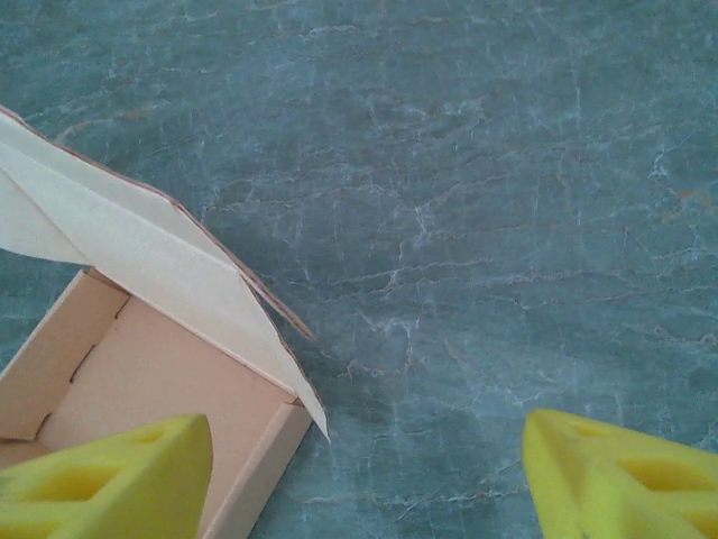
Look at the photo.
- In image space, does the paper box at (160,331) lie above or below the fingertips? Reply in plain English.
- The paper box at (160,331) appears above the fingertips in the image.
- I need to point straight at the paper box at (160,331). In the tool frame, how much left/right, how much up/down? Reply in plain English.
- Aligning the claw with the paper box at (160,331) in the end effector's frame takes 5.0 in left and 3.3 in down.
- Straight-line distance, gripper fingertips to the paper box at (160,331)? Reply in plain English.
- From the fingertips, the distance to the paper box at (160,331) comes to 8.6 in.
